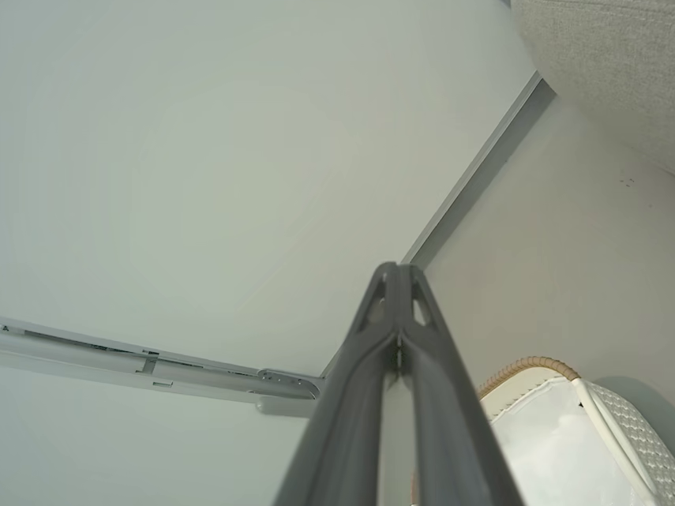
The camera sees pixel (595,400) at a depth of 0.320 metres.
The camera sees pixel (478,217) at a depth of 0.770 metres.
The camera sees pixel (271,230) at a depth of 0.770 metres.
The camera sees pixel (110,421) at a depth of 0.740 metres.
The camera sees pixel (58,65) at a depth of 0.568 metres.
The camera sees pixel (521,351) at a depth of 0.577 metres.
